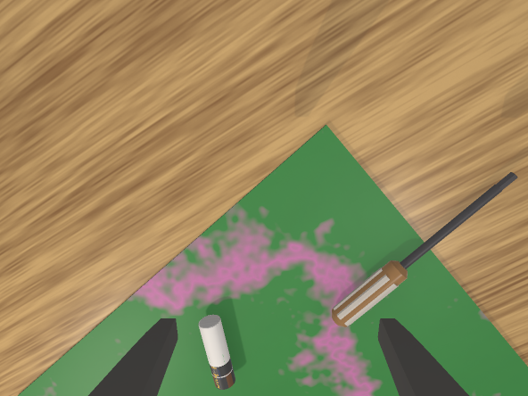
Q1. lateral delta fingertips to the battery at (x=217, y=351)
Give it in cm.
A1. left by 3.8

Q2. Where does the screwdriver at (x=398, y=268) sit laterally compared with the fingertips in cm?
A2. right by 7.0

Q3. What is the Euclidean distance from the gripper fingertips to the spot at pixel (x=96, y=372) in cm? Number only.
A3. 17.2

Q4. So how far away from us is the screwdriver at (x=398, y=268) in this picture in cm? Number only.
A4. 21.0

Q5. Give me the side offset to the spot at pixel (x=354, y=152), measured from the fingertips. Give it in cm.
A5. right by 4.3

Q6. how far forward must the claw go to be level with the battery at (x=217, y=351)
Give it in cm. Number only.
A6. 5.5

